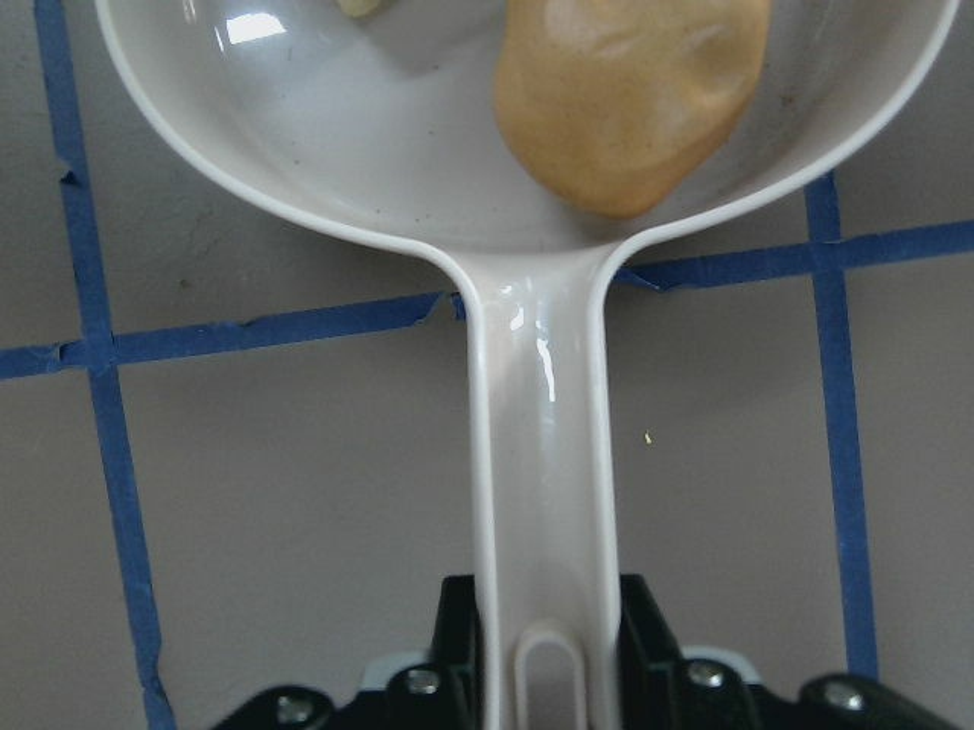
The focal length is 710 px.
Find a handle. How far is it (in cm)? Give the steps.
Location: (539, 399)
Edges: (475, 495), (610, 488)
Span in pixels = √((610 − 475)² + (495 − 488)²) = 135 px
Real span ≈ 2.6 cm
Depth = focal length × real span ÷ span in pixels = 710 × 2.6 ÷ 135 = 13.7 cm
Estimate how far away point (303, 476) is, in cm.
23.6
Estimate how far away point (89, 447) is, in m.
0.24
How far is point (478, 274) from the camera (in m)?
0.14
